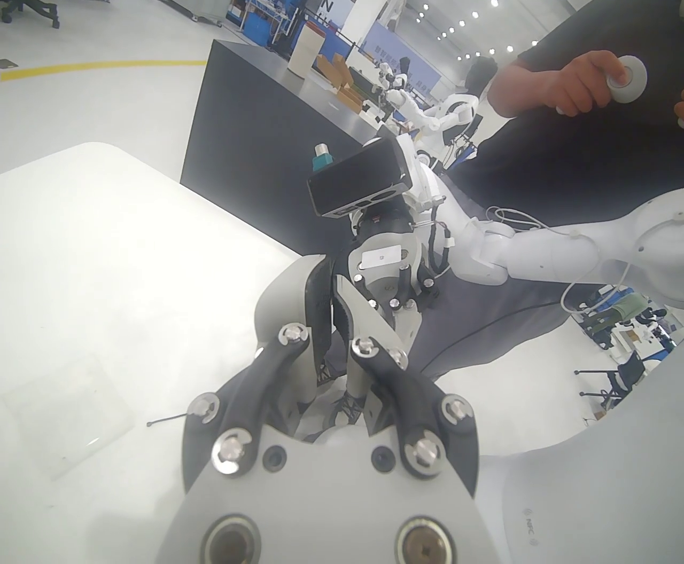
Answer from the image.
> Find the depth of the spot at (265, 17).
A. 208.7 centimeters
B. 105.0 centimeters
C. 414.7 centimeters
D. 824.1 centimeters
C
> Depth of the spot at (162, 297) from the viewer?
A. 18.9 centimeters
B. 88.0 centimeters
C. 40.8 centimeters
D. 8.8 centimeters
C
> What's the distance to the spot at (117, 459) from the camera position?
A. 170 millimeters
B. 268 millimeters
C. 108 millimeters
B
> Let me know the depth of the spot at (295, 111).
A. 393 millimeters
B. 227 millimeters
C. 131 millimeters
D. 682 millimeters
D
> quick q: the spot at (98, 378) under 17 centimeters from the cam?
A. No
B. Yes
A
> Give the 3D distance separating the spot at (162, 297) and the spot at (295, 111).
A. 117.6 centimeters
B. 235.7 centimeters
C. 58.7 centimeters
C
